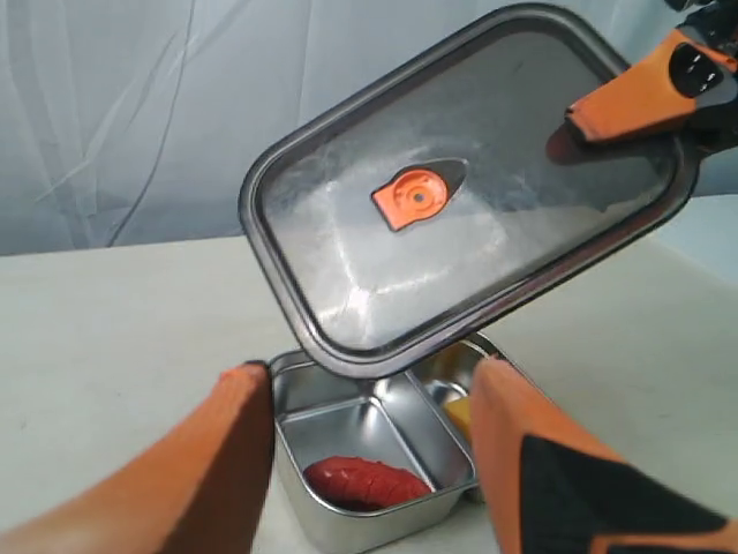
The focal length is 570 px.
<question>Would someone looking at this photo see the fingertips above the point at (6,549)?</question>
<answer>Yes.</answer>
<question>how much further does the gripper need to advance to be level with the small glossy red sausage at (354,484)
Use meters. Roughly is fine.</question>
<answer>Roughly 0.20 meters ahead of the tips.</answer>
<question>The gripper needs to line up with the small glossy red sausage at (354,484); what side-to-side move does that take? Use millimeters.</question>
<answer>Approximately 10 millimeters to the left.</answer>
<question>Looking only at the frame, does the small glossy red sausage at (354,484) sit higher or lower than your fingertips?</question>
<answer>The small glossy red sausage at (354,484) is lower in the frame.</answer>
